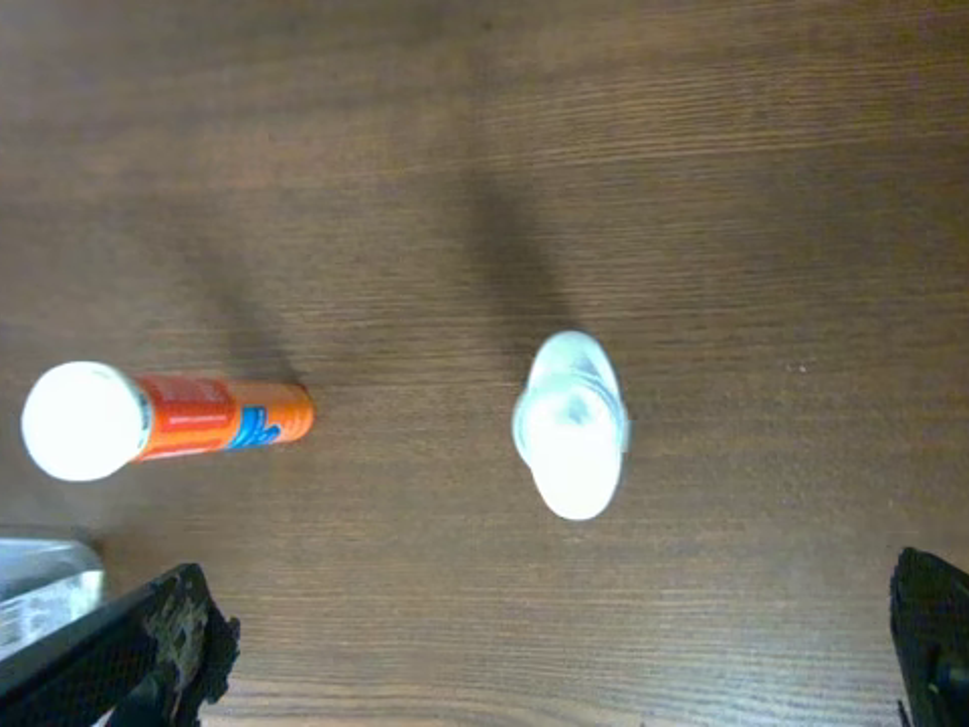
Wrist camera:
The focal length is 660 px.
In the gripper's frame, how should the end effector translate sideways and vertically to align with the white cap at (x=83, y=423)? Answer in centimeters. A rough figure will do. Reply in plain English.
Move 13 cm to the left and 2 cm down.
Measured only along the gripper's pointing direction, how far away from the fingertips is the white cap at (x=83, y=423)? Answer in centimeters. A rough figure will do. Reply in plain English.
About 9 cm, forward only.
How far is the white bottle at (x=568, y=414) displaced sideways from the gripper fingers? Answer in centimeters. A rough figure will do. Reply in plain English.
Probably 1 cm to the right.
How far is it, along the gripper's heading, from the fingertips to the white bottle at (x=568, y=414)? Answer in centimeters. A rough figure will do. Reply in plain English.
The white bottle at (x=568, y=414): 8 cm.
